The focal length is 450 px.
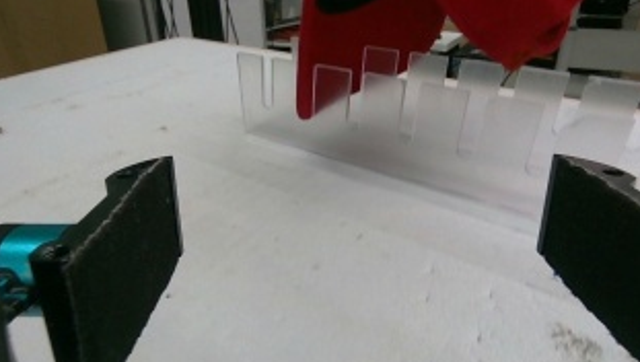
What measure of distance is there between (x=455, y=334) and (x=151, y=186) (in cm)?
14.6

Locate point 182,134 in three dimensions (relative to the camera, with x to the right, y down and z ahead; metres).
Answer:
(-0.115, -0.039, 0.371)

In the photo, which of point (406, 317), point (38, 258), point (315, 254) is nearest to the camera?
point (38, 258)

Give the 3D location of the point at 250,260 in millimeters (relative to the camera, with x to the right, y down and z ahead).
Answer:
(-36, 40, 229)

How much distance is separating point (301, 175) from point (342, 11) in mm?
109

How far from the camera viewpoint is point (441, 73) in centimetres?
30.2

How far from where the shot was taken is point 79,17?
1749mm

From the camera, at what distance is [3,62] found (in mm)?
1613

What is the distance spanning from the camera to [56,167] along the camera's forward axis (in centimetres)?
32.5

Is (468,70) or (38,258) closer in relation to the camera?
(38,258)

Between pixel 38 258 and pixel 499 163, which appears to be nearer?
pixel 38 258

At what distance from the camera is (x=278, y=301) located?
203 mm

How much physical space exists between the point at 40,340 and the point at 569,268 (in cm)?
19.9

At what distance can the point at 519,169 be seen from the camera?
24.3cm

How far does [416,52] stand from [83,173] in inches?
9.78

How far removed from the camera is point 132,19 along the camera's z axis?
2.06m

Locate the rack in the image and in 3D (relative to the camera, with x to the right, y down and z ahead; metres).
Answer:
(494, 136), at (0.095, -0.024, 0.244)

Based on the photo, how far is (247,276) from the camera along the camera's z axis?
218mm
